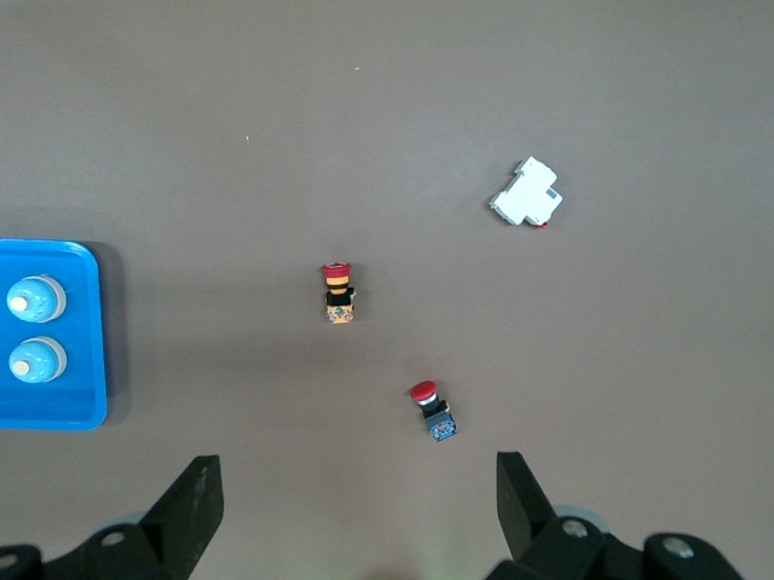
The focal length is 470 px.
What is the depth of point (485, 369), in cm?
66.0
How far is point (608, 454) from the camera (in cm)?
68.1
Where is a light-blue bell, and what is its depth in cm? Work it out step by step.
Pixel: (36, 299)
Edge pixels: (36, 276), (36, 322)
Size in the image = 322 − 276 = 46 px
Actual size ≈ 6.1 cm
Depth = focal length × actual size ÷ size in the image = 470 × 6.1 ÷ 46 = 62.3 cm
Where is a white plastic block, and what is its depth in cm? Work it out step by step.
Pixel: (527, 198)
Edge pixels: (510, 221), (551, 170)
Size in the image = √((551 − 510)² + (221 − 170)²) = 65 px
Actual size ≈ 8.0 cm
Depth = focal length × actual size ÷ size in the image = 470 × 8.0 ÷ 65 = 57.8 cm
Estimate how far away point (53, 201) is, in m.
0.621
